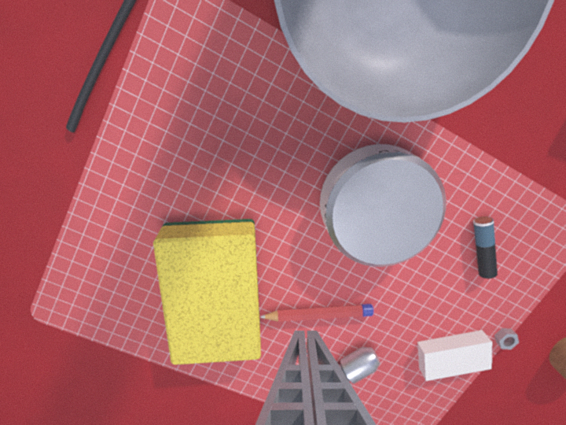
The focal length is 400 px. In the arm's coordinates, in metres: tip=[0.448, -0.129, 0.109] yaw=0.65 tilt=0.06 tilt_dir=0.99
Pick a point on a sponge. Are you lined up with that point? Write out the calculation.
Sponge: at (209, 290)
Going straight down, the gripper lands at: (281, 210)
Error right in the image ≈ -0.054 m
Error up in the image ≈ -0.048 m
Image right, in the arm's axes = (cos(yaw), sin(yaw)) = (cos(0.65), sin(0.65)) = (0.796, 0.605)
Image up, in the arm's axes = (-sin(yaw), cos(yaw)) = (-0.605, 0.796)
Move = error right × image right + error up × image up = -0.054 × (0.796, 0.605) + (-0.048) × (-0.605, 0.796) = (-0.014, -0.071) m
New position = tip + move = (0.448, -0.129) + (-0.014, -0.071) = (0.434, -0.200) m
Length of the move = √((-0.014)² + (-0.071)²) = 0.072 m
Lined up (within 0.02 m)? 0.072 ≥ 0.02, so no
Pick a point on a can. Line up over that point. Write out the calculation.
Can: at (382, 205)
Going straight down, the gripper lands at: (281, 210)
Error right in the image ≈ 0.066 m
Error up in the image ≈ 0.015 m
Image right, in the arm's axes = (cos(yaw), sin(yaw)) = (cos(0.65), sin(0.65)) = (0.796, 0.605)
Image up, in the arm's axes = (-sin(yaw), cos(yaw)) = (-0.605, 0.796)
Move = error right × image right + error up × image up = 0.066 × (0.796, 0.605) + 0.015 × (-0.605, 0.796) = (0.043, 0.052) m
New position = tip + move = (0.448, -0.129) + (0.043, 0.052) = (0.491, -0.077) m
Length of the move = √(0.043² + 0.052²) = 0.067 m
Lined up already (within 0.02 m)? 0.067 ≥ 0.02, so no
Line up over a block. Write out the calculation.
Block: at (454, 355)
Going straight down, the gripper lands at: (281, 210)
Error right in the image ≈ 0.149 m
Error up in the image ≈ -0.132 m
Image right, in the arm's axes = (cos(yaw), sin(yaw)) = (cos(0.65), sin(0.65)) = (0.796, 0.605)
Image up, in the arm's axes = (-sin(yaw), cos(yaw)) = (-0.605, 0.796)
Move = error right × image right + error up × image up = 0.149 × (0.796, 0.605) + (-0.132) × (-0.605, 0.796) = (0.198, -0.015) m
New position = tip + move = (0.448, -0.129) + (0.198, -0.015) = (0.646, -0.144) m
Length of the move = √(0.198² + (-0.015)²) = 0.199 m
Lined up already (within 0.02 m)? 0.199 ≥ 0.02, so no
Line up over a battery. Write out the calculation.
Battery: at (486, 247)
Going straight down, the gripper lands at: (281, 210)
Error right in the image ≈ 0.159 m
Error up in the image ≈ -0.030 m
Image right, in the arm's axes = (cos(yaw), sin(yaw)) = (cos(0.65), sin(0.65)) = (0.796, 0.605)
Image up, in the arm's axes = (-sin(yaw), cos(yaw)) = (-0.605, 0.796)
Move = error right × image right + error up × image up = 0.159 × (0.796, 0.605) + (-0.030) × (-0.605, 0.796) = (0.145, 0.072) m
New position = tip + move = (0.448, -0.129) + (0.145, 0.072) = (0.593, -0.057) m
Length of the move = √(0.145² + 0.072²) = 0.162 m
Lined up already (within 0.02 m)? 0.162 ≥ 0.02, so no
